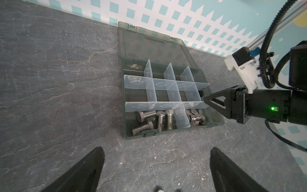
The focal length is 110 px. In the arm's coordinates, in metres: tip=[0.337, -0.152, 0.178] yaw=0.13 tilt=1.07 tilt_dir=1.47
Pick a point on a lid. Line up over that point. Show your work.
Lid: at (149, 48)
Going straight down, the gripper lands at: (124, 161)
Error right in the picture ≈ 0.047 m
Error up in the picture ≈ 0.356 m
Picture right, in the arm's axes = (cos(yaw), sin(yaw)) = (cos(0.13), sin(0.13)) = (0.992, 0.130)
Picture up, in the arm's axes = (-sin(yaw), cos(yaw)) = (-0.130, 0.992)
Move = error right · picture right + error up · picture up = 0.047 · (0.992, 0.130) + 0.356 · (-0.130, 0.992) = (0.000, 0.359) m
New position = tip + move = (0.337, -0.152) + (0.000, 0.359) = (0.337, 0.207) m
Distance to move = √(0.000² + 0.359²) = 0.359 m
Lined up already (within 0.02 m)? 0.359 ≥ 0.02, so no
